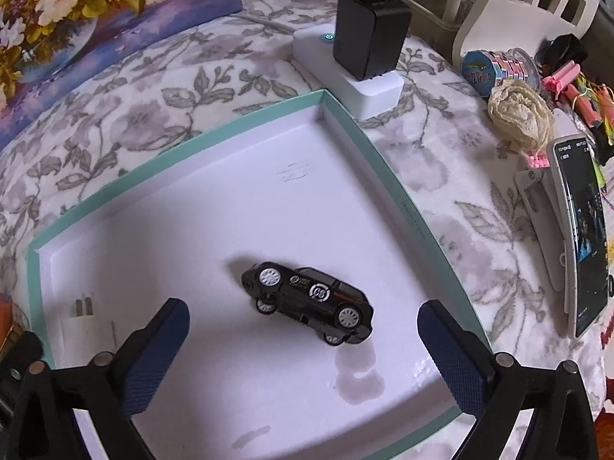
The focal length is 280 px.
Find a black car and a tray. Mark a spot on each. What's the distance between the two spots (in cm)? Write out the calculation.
Black car: at (312, 297), depth ≈ 13.3 cm
Tray: at (255, 402), depth ≈ 13.9 cm
Gap in the image plane ≈ 8.0 cm
Depth gap = 13.9 - 13.3 = 0.6 cm
Straight-line distance = √(gap in the image plane² + depth gap²) = √(8.0² + 0.6²) = 8.0 cm
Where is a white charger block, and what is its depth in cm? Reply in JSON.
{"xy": [371, 97], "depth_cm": 19.6}
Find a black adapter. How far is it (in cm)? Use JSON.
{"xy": [371, 31], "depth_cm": 14.7}
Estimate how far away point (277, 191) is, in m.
0.191
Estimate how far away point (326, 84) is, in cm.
22.6
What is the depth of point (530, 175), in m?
0.181
